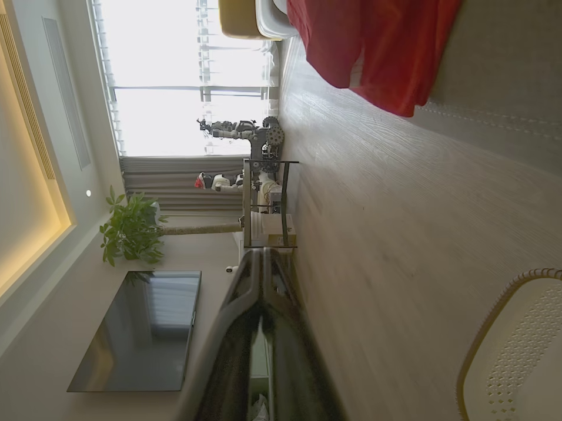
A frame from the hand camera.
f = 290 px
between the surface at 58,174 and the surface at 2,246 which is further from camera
surface at 58,174
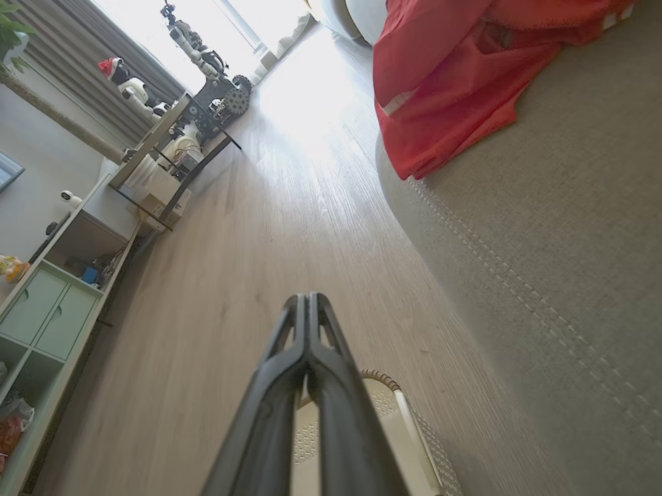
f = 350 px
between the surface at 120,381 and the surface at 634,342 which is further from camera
surface at 120,381
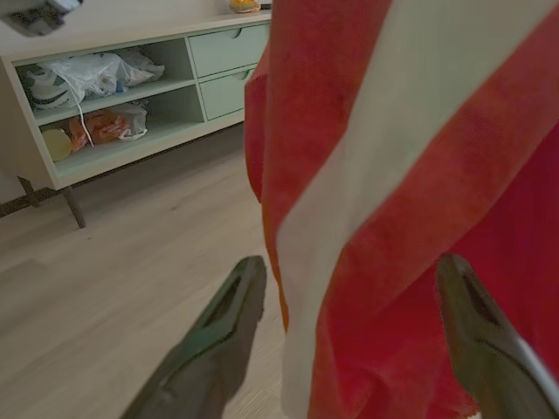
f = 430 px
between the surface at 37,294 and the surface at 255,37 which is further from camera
surface at 255,37
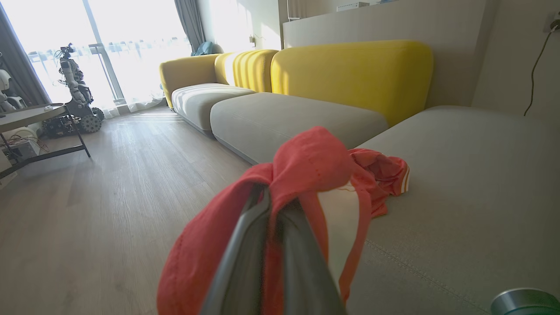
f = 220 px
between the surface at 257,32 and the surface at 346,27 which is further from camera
surface at 257,32
